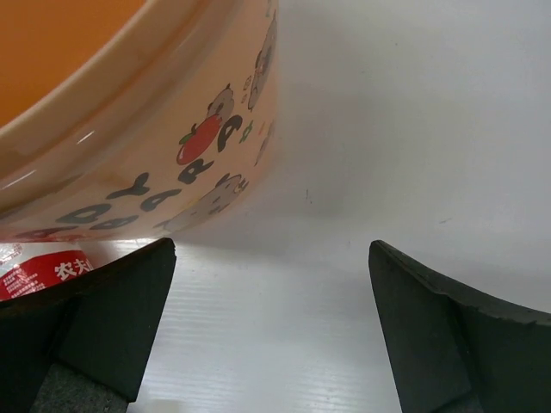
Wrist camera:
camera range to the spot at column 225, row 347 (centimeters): 29
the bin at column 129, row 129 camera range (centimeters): 9
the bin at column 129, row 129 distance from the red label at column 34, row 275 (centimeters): 22
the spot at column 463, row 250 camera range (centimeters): 29
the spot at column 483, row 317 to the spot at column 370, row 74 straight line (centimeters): 29
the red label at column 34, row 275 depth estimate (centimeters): 24
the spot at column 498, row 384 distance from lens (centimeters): 6
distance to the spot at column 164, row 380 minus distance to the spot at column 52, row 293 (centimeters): 20
